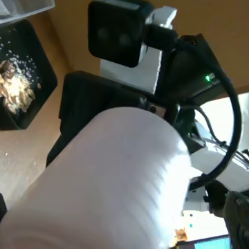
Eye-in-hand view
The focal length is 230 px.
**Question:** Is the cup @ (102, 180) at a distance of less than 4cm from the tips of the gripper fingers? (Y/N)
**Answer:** Y

